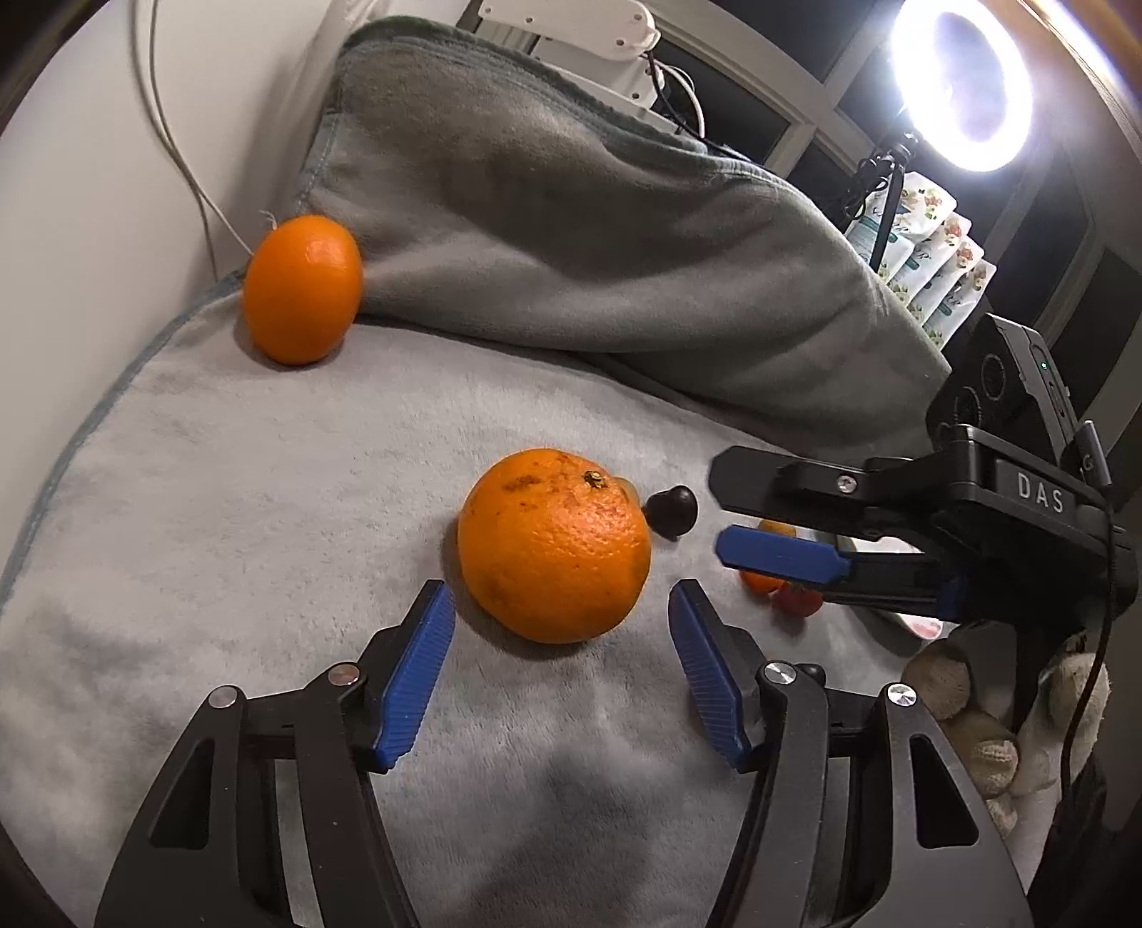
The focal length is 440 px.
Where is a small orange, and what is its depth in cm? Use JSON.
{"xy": [303, 285], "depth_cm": 15.9}
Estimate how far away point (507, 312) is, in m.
0.256
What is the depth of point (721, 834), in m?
0.119
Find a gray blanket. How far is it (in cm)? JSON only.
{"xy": [235, 520], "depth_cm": 12.5}
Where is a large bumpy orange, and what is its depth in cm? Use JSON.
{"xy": [553, 540], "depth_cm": 13.1}
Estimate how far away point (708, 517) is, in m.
0.257
